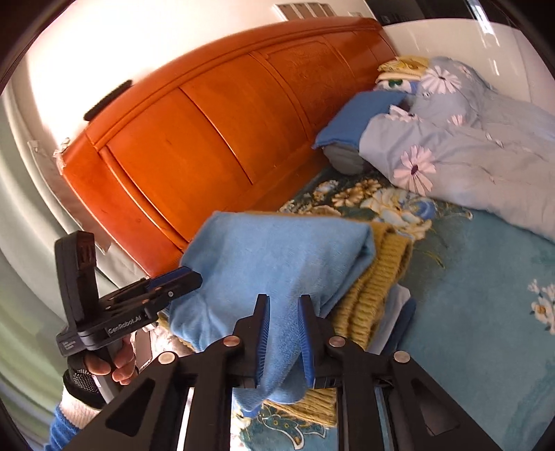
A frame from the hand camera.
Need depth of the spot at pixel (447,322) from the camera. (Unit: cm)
24.9 centimetres
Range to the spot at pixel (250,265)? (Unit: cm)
19.1 centimetres
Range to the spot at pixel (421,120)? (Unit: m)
0.466 metres
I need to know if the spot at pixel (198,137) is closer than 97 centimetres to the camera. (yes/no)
yes
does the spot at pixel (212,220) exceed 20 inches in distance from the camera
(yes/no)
no
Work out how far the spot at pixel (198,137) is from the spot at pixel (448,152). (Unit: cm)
66.6 centimetres
